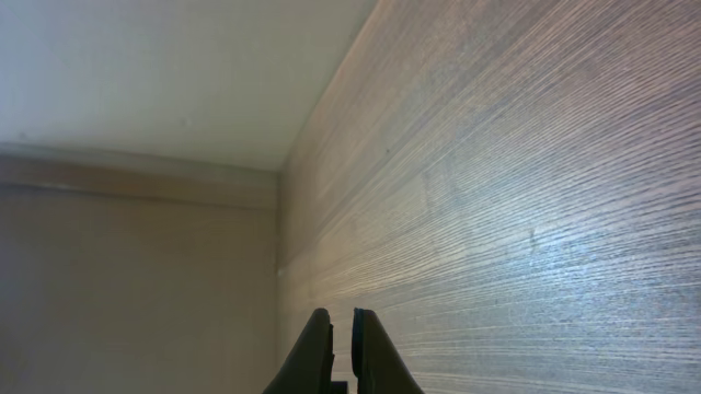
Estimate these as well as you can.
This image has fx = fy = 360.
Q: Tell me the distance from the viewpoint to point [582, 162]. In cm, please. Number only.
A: 21.1
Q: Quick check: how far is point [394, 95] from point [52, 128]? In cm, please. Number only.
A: 73.6
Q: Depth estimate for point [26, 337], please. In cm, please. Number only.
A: 70.1
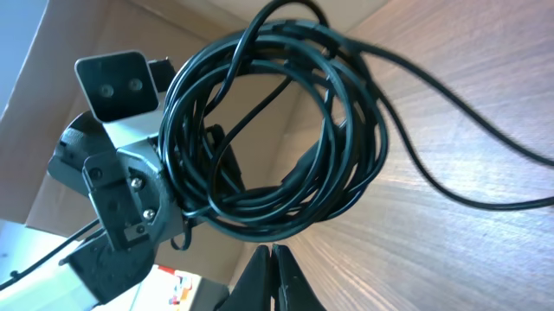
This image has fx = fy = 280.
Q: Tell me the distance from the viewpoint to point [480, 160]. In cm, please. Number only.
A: 28.1
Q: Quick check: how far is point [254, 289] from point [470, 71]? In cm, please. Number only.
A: 38.1
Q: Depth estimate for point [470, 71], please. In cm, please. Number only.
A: 33.1
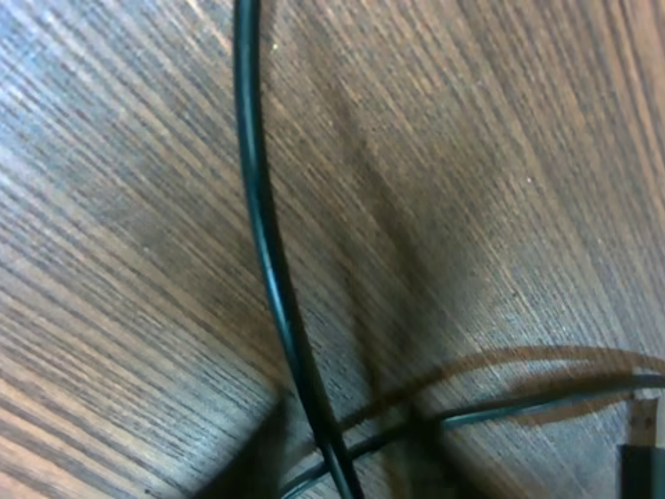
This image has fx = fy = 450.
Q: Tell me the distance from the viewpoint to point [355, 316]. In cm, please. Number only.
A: 9.1
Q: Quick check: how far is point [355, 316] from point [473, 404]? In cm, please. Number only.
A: 4.2
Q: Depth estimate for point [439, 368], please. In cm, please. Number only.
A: 10.2
